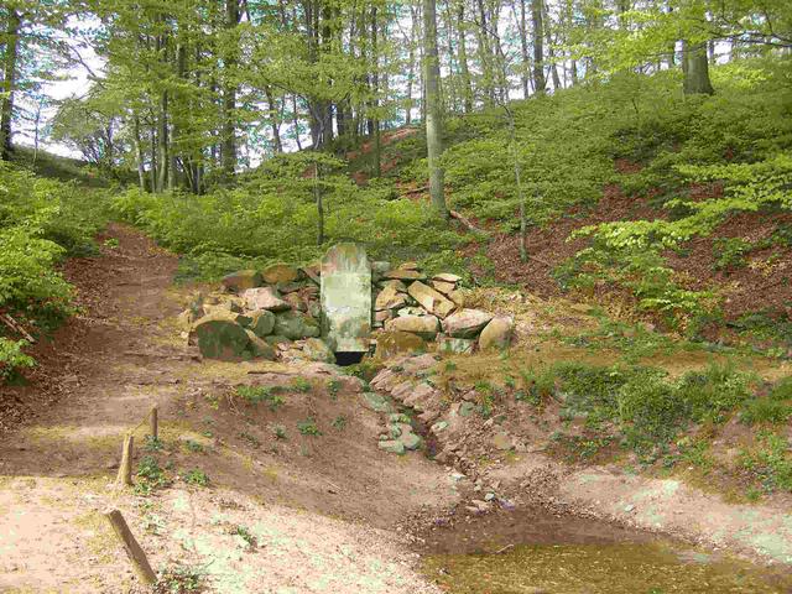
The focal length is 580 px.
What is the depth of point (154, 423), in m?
5.680
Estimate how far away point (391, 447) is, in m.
7.656
